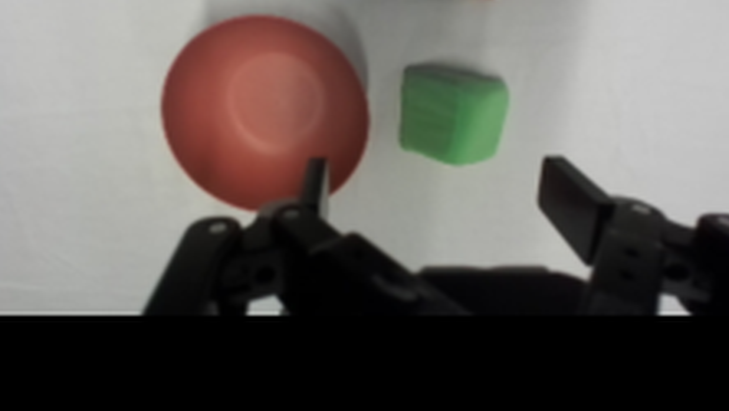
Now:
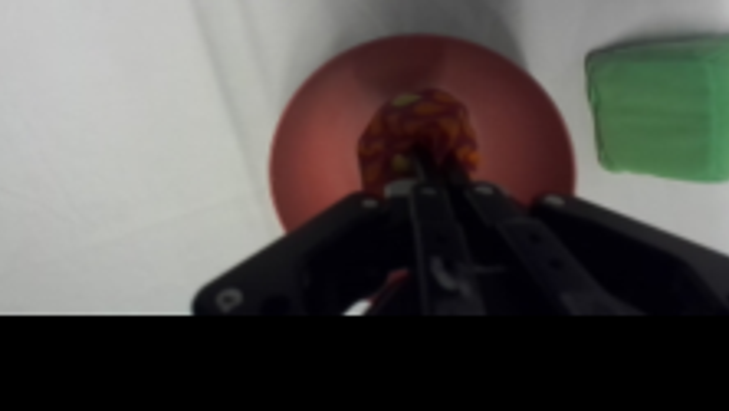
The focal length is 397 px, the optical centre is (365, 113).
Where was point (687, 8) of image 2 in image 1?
[469, 55]
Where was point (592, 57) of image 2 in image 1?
[408, 70]
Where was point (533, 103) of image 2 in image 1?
[353, 86]
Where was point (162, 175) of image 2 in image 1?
[65, 79]
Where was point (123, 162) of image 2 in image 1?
[30, 59]
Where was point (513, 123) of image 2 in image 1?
[344, 99]
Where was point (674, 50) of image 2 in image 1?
[448, 78]
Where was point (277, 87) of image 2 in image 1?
[184, 32]
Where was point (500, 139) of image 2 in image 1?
[337, 110]
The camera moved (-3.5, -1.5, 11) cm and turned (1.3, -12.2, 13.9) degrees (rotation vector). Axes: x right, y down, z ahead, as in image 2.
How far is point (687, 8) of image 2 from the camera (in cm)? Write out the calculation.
In image 1: (469, 55)
Lens distortion: small
Without the rotation = (469, 55) rotated by (-1.3, 12.2, -13.9) degrees = (547, 24)
Disparity in x = 547 - 687 = -140 px
Pixels from centre = 547 - 365 = 182 px
Depth = (focal length × move right - pixels from centre × move ahead) / disparity = (397 × (-3.5) - 182 × 11) / (-140) = (-1389.5 - 2002) / (-140) = -3391.5 / (-140) = 24.2 cm
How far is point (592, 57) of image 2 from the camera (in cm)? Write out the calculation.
In image 1: (408, 70)
Lens distortion: small
Without the rotation = (408, 70) rotated by (-1.3, 12.2, -13.9) degrees = (485, 57)
Disparity in x = 485 - 592 = -107 px
Pixels from centre = 485 - 365 = 120 px
Depth = (focal length × move right - pixels from centre × move ahead) / disparity = (397 × (-3.5) - 120 × 11) / (-107) = (-1389.5 - 1320) / (-107) = -2709.5 / (-107) = 25.3 cm
